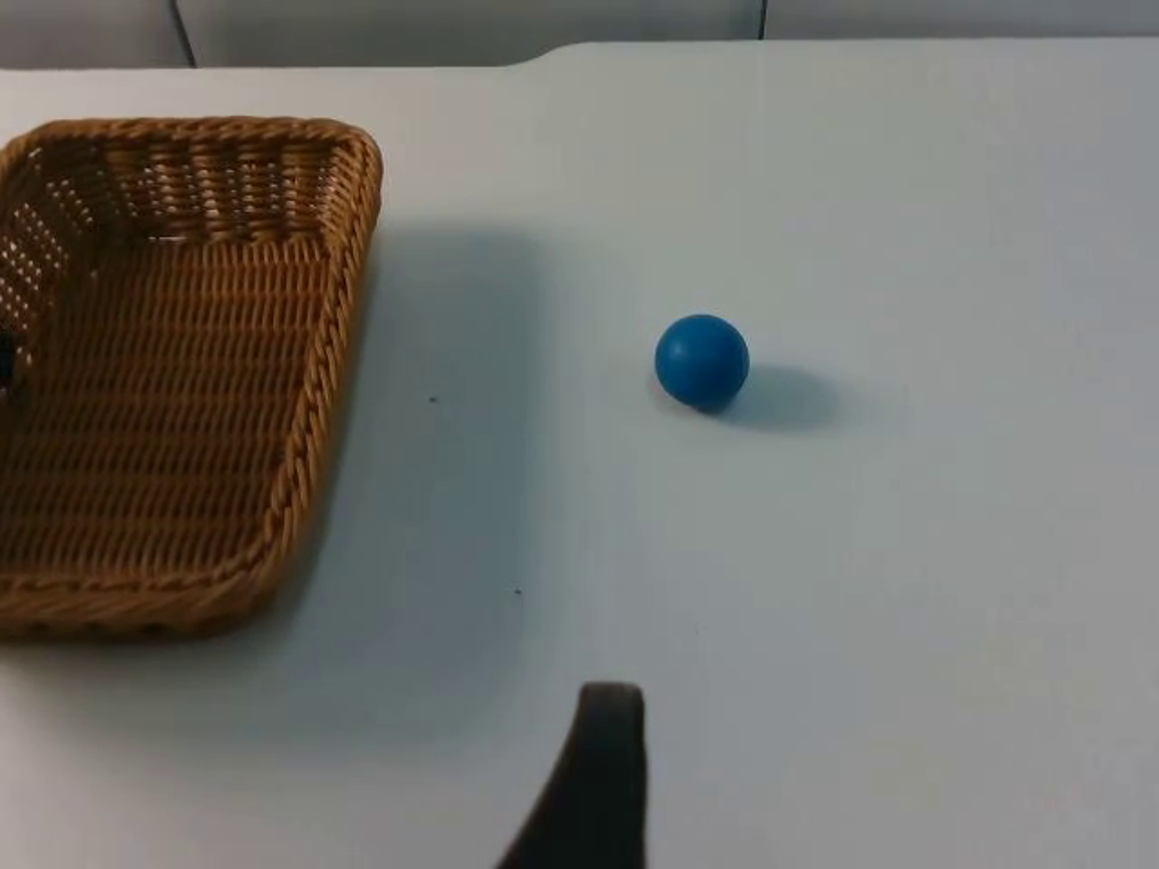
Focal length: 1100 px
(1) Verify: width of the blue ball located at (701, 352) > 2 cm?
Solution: Yes
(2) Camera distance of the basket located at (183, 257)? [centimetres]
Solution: It's roughly 59.8 cm from the lens.
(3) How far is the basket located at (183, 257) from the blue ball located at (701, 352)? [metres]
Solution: They're about 0.292 m apart.
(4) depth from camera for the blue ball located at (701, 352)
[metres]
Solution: Estimated at 0.500 m.
